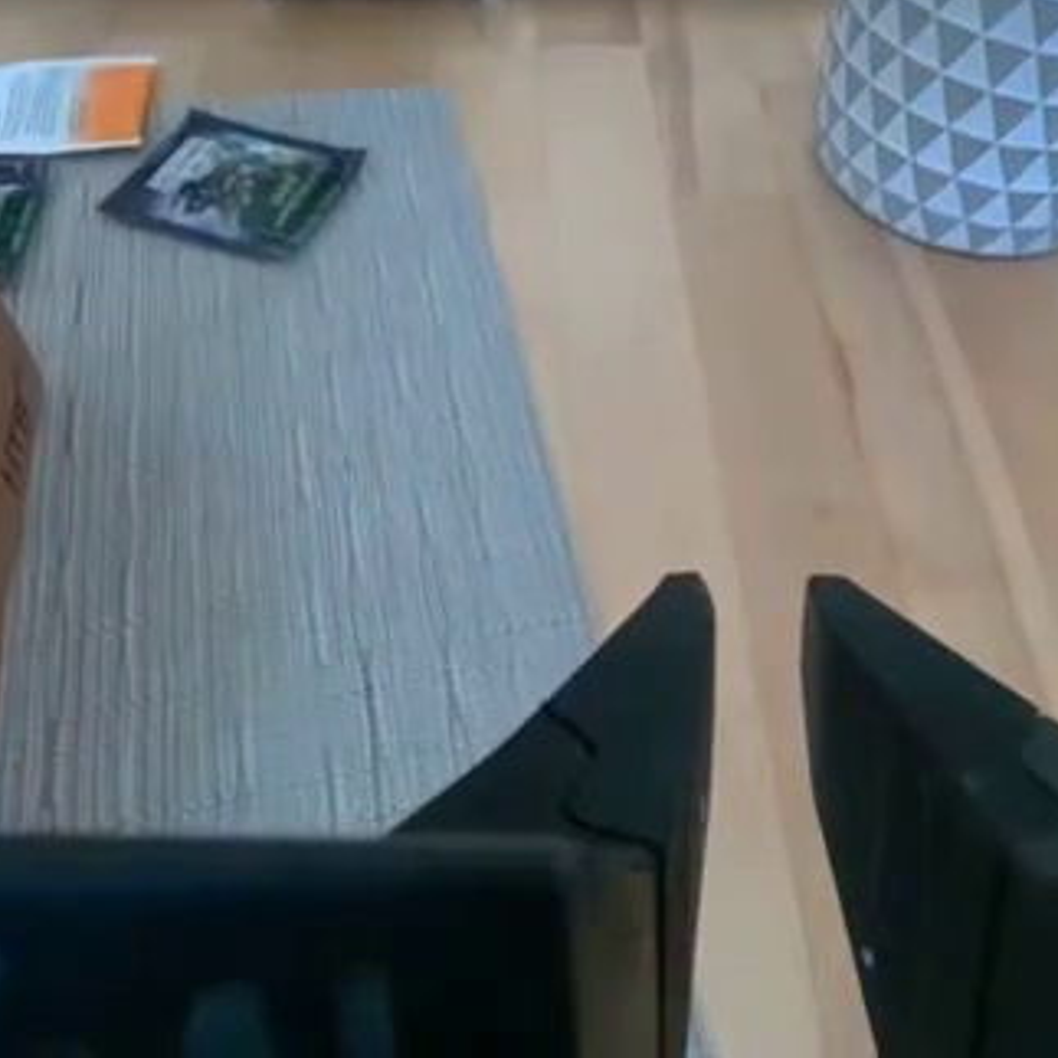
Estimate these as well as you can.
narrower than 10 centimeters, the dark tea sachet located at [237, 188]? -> Yes
